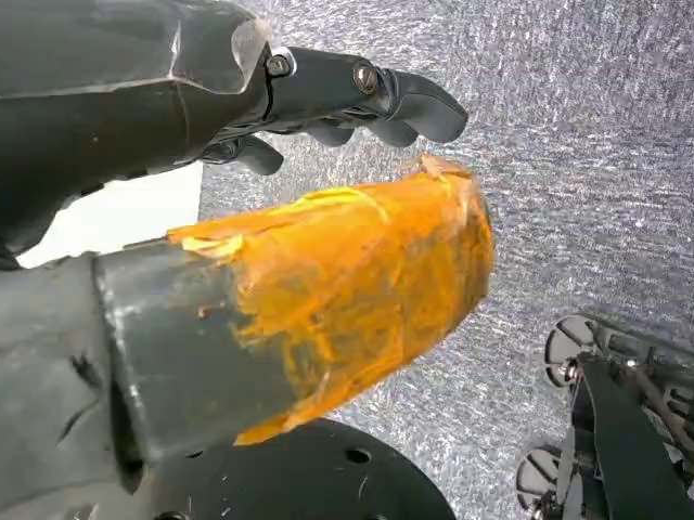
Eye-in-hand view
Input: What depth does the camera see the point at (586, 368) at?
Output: 427 mm from the camera.
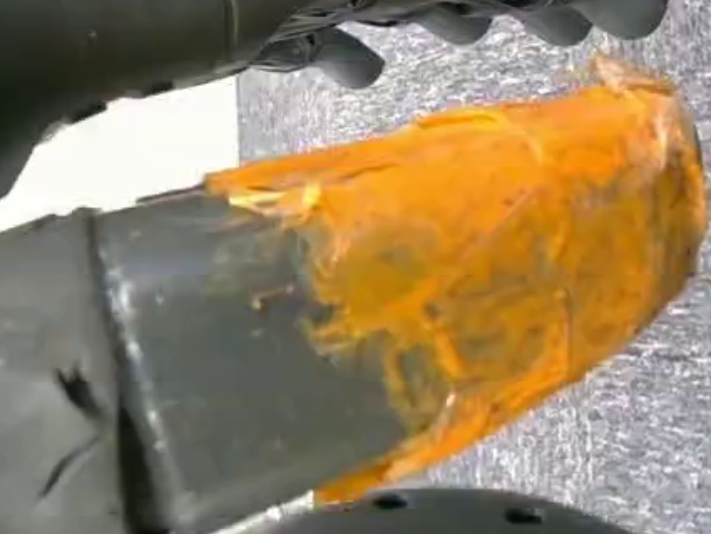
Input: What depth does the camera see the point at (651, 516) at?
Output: 644 mm from the camera.
